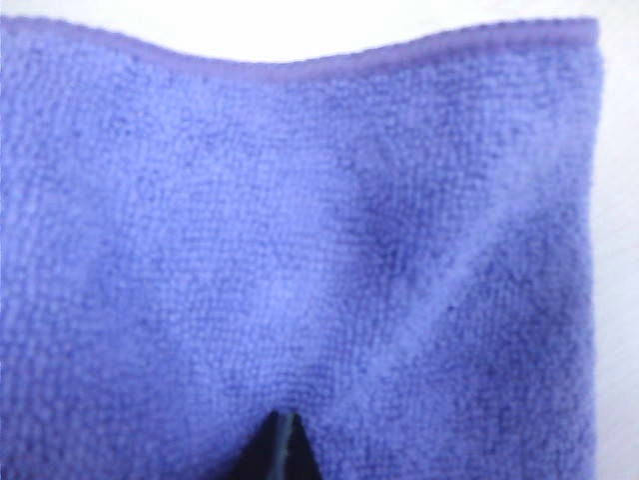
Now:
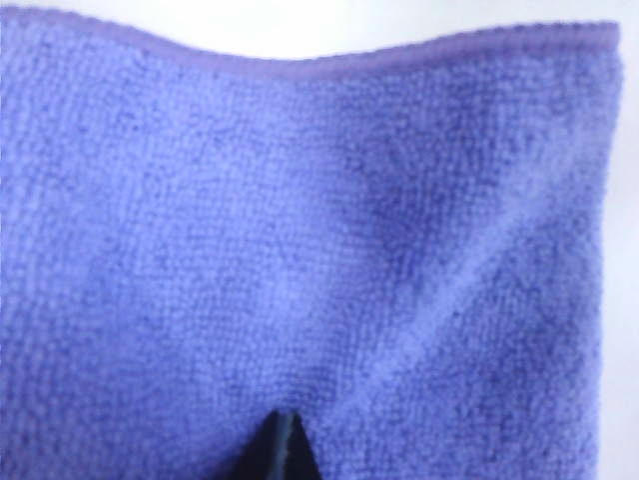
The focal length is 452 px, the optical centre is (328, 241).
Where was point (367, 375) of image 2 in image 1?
moved
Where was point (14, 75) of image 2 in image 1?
moved
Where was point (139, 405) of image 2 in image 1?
moved
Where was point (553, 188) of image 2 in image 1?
moved
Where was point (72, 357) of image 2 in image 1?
moved
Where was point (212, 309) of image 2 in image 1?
moved
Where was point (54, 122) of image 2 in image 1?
moved
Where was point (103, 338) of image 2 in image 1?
moved
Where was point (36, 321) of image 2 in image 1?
moved
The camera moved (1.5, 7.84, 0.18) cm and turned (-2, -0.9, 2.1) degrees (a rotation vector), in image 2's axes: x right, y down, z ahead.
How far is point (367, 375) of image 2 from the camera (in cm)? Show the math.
Match in image 1: it moved, so can't triangulate
Depth: about 9.8 cm
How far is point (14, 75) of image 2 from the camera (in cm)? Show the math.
Match in image 1: it moved, so can't triangulate
Depth: about 8.1 cm
